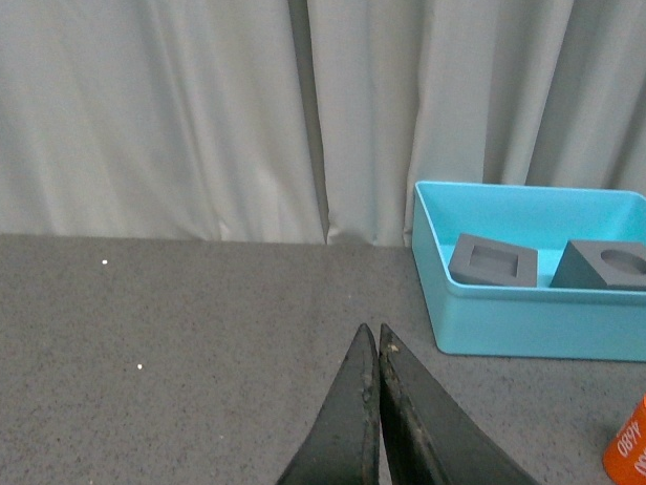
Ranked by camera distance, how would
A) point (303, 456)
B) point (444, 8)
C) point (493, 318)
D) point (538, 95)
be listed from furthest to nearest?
point (538, 95)
point (444, 8)
point (493, 318)
point (303, 456)

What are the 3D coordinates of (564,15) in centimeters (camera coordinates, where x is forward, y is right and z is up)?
(47.6, 27.6, 25.9)

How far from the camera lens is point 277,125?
1.790 ft

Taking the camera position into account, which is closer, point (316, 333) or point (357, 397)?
point (357, 397)

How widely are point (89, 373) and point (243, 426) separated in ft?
0.581

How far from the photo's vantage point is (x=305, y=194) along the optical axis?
1.953 ft

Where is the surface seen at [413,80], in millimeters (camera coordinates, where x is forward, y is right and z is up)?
(538, 116, 207)

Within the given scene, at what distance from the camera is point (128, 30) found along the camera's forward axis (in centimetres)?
50.3

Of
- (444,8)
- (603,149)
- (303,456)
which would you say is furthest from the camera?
(603,149)

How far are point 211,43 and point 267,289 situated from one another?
30.7 cm

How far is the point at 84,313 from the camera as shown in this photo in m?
0.501

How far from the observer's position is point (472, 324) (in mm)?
419

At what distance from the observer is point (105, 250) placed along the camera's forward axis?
619 mm

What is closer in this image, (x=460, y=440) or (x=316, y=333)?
(x=460, y=440)

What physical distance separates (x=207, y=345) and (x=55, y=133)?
0.368 meters

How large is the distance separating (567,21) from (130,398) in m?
0.628

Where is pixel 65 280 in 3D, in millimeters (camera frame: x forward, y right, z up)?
(555, -342, -51)

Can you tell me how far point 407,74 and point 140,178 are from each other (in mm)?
390

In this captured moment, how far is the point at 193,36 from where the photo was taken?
497 mm

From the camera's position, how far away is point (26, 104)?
1.803ft

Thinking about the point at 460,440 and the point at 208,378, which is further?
the point at 208,378

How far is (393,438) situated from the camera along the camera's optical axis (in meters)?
0.078

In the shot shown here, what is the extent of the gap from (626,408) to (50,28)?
2.475 ft
